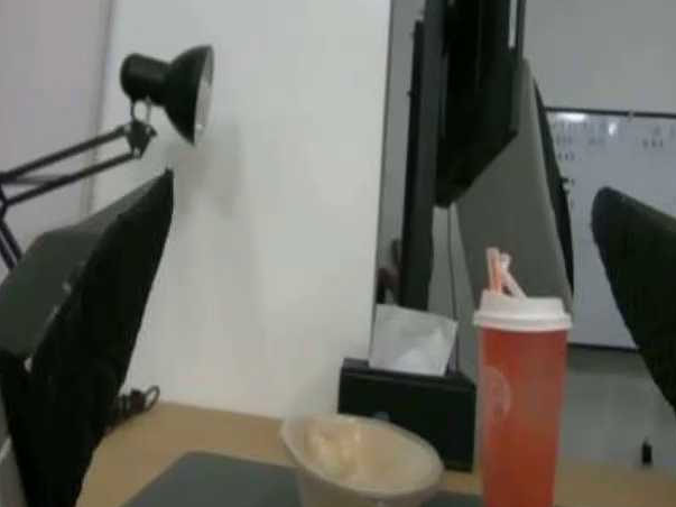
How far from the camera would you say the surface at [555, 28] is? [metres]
3.034
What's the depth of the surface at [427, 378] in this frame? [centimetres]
81.9
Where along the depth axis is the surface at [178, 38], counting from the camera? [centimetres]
100.8
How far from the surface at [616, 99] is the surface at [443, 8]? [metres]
2.340
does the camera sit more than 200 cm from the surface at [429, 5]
no
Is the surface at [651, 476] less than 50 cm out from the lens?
no
